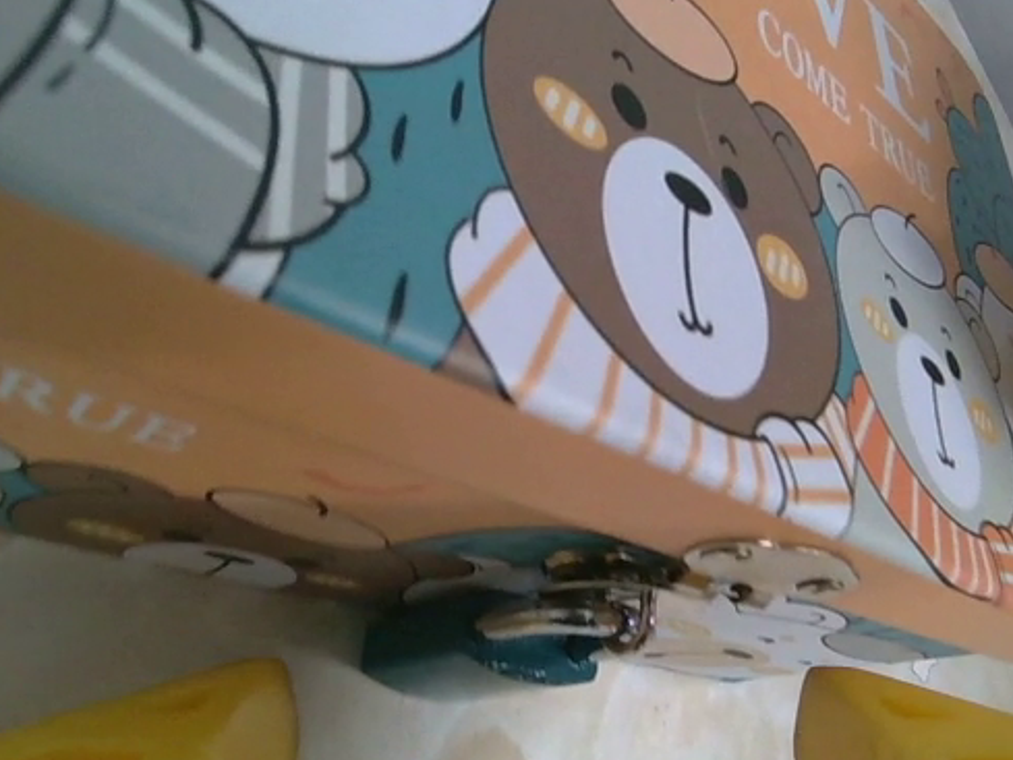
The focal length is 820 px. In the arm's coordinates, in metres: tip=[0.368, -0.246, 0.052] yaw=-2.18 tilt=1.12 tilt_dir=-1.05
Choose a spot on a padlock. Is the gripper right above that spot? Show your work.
Padlock: pixel (450, 657)
Where the gripper would land: (381, 732)
Offset right in the image ≈ -0.004 m
Offset up in the image ≈ 0.007 m
Image right, in the arm's axes = (cos(yaw), sin(yaw)) = (cos(-2.18), sin(-2.18)) = (-0.572, -0.820)
Image up, in the arm's axes = (-sin(yaw), cos(yaw)) = (0.820, -0.572)
Move = offset right × image right + offset up × image up = -0.004 × (-0.572, -0.820) + 0.007 × (0.820, -0.572) = (0.008, -0.001) m
Goal = tip + move = (0.368, -0.246) + (0.008, -0.001) = (0.376, -0.247) m
Distance to move = √(0.008² + (-0.001)²) = 0.008 m
Lined up (within 0.02 m)? 0.008 < 0.02, so yes
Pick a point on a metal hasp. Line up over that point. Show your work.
Metal hasp: pixel (771, 576)
Where the gripper would land: (381, 732)
Offset right in the image ≈ 0.011 m
Offset up in the image ≈ 0.012 m
Image right, in the arm's axes = (cos(yaw), sin(yaw)) = (cos(-2.18), sin(-2.18)) = (-0.572, -0.820)
Image up, in the arm's axes = (-sin(yaw), cos(yaw)) = (0.820, -0.572)
Move = offset right × image right + offset up × image up = 0.011 × (-0.572, -0.820) + 0.012 × (0.820, -0.572) = (0.004, -0.016) m
Goal = tip + move = (0.368, -0.246) + (0.004, -0.016) = (0.372, -0.262) m
Distance to move = √(0.004² + (-0.016)²) = 0.016 m
Lined up already (within 0.02 m)? 0.016 < 0.02, so yes
